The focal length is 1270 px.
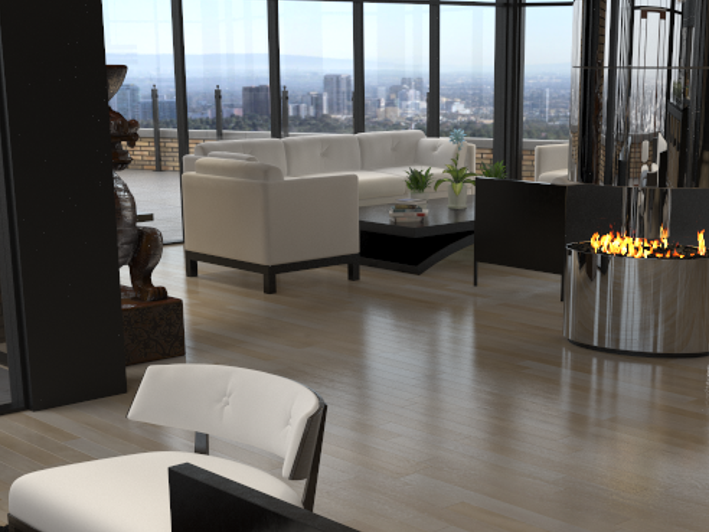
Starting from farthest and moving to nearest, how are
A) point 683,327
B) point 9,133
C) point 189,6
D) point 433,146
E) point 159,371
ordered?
1. point 433,146
2. point 189,6
3. point 683,327
4. point 9,133
5. point 159,371

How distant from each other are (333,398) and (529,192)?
2.94 metres

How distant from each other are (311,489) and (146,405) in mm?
641

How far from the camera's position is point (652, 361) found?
6612mm

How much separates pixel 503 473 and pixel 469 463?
7.1 inches

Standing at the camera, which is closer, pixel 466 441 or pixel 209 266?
pixel 466 441

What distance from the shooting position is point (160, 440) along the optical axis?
533cm

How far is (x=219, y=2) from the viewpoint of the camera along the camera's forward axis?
1110 centimetres

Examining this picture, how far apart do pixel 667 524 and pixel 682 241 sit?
8.97 ft

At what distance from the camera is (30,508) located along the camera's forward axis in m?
3.46

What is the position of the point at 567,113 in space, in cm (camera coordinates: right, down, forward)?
(219, -156, 1329)

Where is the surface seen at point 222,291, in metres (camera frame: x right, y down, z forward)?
(-0.89, 0.18, 8.73)

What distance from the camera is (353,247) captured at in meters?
9.06

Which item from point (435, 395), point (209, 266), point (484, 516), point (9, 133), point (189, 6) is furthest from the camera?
point (189, 6)

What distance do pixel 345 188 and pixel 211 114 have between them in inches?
102

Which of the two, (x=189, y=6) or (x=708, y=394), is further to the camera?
(x=189, y=6)

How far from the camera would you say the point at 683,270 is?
258 inches

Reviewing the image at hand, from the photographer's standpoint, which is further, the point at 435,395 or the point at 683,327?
the point at 683,327

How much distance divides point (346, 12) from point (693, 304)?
6232mm

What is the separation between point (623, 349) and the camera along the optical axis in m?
6.73

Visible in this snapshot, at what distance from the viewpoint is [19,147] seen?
5630 mm

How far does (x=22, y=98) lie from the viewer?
562 centimetres

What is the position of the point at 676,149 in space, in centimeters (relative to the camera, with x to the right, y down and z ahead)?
(163, -58, 647)
